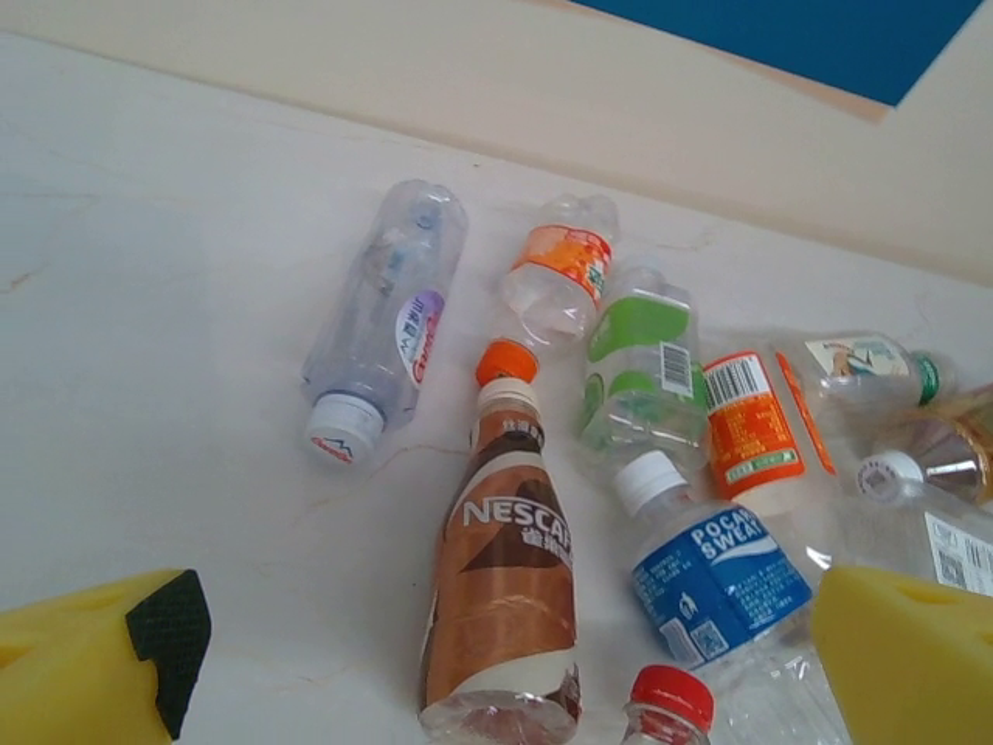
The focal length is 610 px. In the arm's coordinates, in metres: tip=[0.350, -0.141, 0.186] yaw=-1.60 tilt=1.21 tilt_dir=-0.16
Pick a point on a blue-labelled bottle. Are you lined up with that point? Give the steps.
Blue-labelled bottle: pixel (717, 578)
Where the gripper would land if lowered straight down: below the picture
Gap right in the picture ≈ 0.125 m
Gap up in the picture ≈ 0.066 m
Picture right, in the arm's axes = (cos(yaw), sin(yaw)) = (cos(-1.60), sin(-1.60)) = (-0.029, -1.000)
Picture up, in the arm's axes = (-sin(yaw), cos(yaw)) = (1.000, -0.029)
Move = gap right × picture right + gap up × picture up = 0.125 × (-0.029, -1.000) + 0.066 × (1.000, -0.029) = (0.062, -0.127) m
Target = tip + move = (0.350, -0.141) + (0.062, -0.127) = (0.412, -0.268) m
Length of the move = √(0.062² + (-0.127)²) = 0.141 m
Lined up (within 0.02 m)? 0.141 ≥ 0.02, so no
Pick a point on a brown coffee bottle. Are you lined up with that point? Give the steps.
Brown coffee bottle: pixel (500, 598)
Where the gripper would land if lowered straight down: below the picture
Gap right in the picture ≈ 0.034 m
Gap up in the picture ≈ 0.047 m
Picture right, in the arm's axes = (cos(yaw), sin(yaw)) = (cos(-1.60), sin(-1.60)) = (-0.029, -1.000)
Picture up, in the arm's axes = (-sin(yaw), cos(yaw)) = (1.000, -0.029)
Move = gap right × picture right + gap up × picture up = 0.034 × (-0.029, -1.000) + 0.047 × (1.000, -0.029) = (0.046, -0.035) m
Target = tip + move = (0.350, -0.141) + (0.046, -0.035) = (0.396, -0.176) m
Length of the move = √(0.046² + (-0.035)²) = 0.058 m
Lined up (within 0.02 m)? 0.058 ≥ 0.02, so no
